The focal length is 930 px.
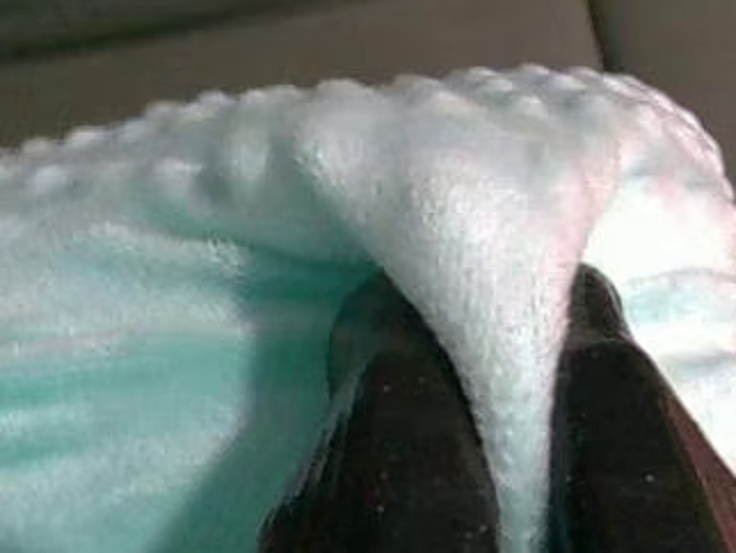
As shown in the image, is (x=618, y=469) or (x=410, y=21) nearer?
(x=618, y=469)

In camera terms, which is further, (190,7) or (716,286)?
(190,7)

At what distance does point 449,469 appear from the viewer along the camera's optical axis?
6.4 cm

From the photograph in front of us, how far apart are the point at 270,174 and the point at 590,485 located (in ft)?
0.19

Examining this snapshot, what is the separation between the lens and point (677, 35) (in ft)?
1.52

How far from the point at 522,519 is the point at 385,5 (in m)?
0.46

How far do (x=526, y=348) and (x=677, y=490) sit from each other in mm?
15

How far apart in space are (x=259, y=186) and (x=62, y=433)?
0.04 metres

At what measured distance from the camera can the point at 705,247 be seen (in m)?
0.13

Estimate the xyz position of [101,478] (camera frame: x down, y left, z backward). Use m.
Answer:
(0.021, 0.028, -0.101)

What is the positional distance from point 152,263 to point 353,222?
0.04 meters

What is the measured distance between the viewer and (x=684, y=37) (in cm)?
46.2

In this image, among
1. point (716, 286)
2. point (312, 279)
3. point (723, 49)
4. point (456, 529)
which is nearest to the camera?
point (456, 529)

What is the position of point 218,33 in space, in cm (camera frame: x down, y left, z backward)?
(-13.1, 8.0, -50.0)

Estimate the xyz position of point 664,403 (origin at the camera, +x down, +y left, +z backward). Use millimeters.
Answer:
(9, -22, -68)

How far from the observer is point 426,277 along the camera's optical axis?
0.246 feet

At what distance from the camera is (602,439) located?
0.07 m

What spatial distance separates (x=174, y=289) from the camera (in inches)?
4.45

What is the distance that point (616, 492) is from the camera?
63 mm

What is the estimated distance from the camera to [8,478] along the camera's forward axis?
0.10 metres

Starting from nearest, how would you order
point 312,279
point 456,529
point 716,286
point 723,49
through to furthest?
point 456,529, point 312,279, point 716,286, point 723,49

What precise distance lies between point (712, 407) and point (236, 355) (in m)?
0.06

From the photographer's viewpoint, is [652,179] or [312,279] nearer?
[312,279]
